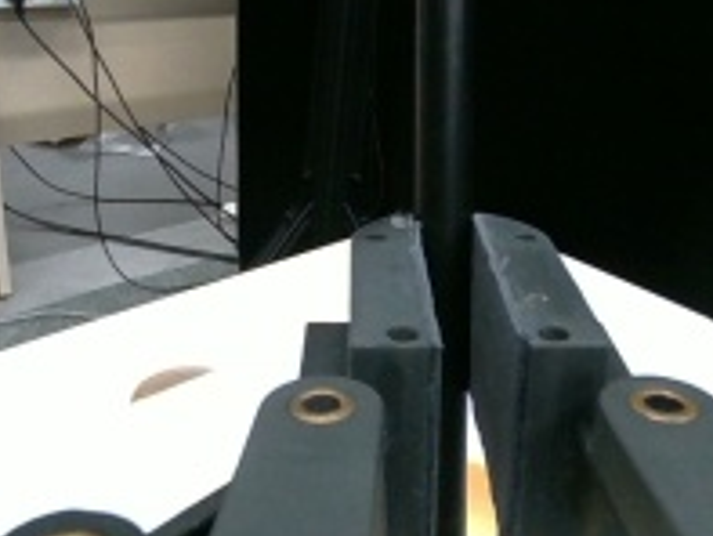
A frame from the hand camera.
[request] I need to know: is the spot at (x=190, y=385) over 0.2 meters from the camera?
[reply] yes
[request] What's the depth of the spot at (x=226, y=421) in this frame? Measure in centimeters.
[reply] 32.7
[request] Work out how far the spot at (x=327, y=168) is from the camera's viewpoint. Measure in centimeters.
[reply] 136.8
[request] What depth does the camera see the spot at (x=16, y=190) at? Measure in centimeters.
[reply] 221.6
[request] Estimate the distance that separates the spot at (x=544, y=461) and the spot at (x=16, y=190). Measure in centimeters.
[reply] 236.0
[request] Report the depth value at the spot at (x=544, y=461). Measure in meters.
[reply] 0.077
